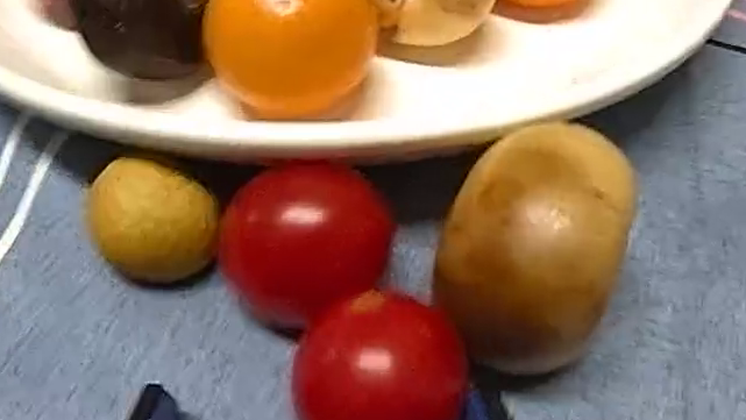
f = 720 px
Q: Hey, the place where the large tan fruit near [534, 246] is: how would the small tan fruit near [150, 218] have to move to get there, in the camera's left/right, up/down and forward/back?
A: 0.065 metres right; 0.004 metres down; 0.029 metres back
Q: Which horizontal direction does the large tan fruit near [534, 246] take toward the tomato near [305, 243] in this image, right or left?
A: left
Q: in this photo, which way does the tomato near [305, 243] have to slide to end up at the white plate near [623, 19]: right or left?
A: right
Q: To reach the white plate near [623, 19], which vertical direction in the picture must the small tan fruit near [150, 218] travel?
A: up
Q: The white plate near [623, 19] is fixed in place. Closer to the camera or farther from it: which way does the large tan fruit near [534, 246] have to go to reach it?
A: farther
